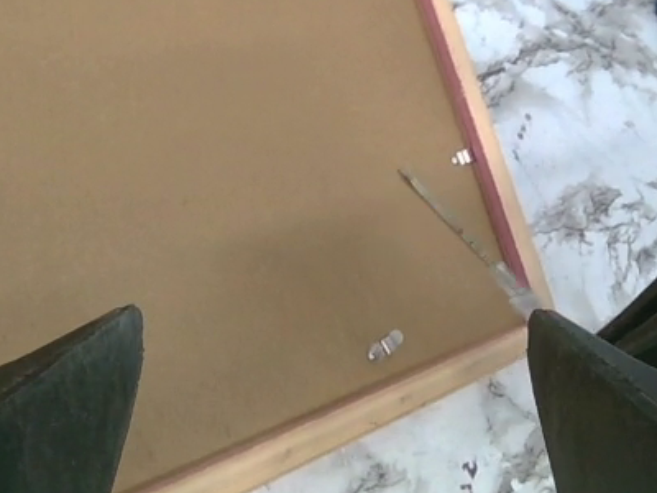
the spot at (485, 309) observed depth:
0.34 metres.
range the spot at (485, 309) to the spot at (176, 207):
0.17 metres.
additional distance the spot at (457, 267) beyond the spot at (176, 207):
0.07 metres.
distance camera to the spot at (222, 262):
0.27 metres.
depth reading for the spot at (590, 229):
0.43 metres.
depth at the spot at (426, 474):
0.31 metres.
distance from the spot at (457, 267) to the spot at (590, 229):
0.14 metres.
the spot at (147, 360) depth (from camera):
0.24 metres.
